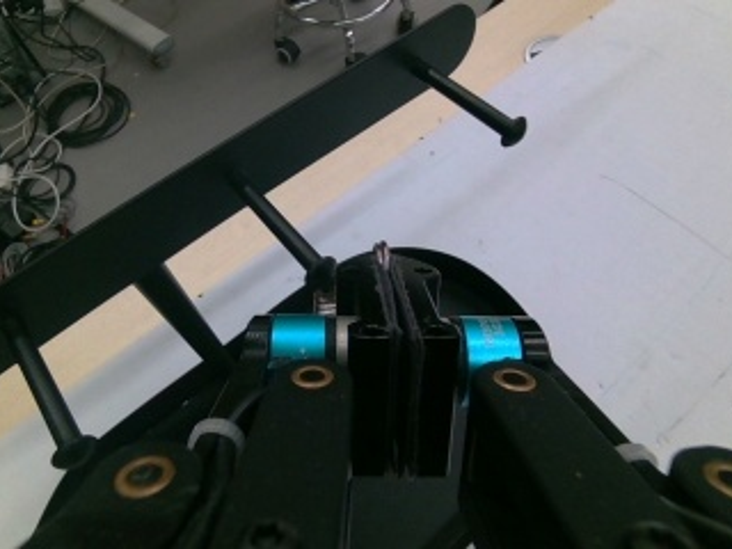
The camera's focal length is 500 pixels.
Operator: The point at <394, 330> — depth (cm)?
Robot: 8.6 centimeters.
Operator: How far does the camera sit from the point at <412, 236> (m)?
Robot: 0.339 meters.
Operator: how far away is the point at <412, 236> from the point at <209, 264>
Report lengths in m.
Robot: 0.142 meters.
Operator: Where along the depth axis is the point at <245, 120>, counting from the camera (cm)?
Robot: 129.4 centimeters.
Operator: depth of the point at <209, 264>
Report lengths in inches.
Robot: 13.4 inches.
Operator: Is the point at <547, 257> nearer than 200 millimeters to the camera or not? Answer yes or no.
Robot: No.
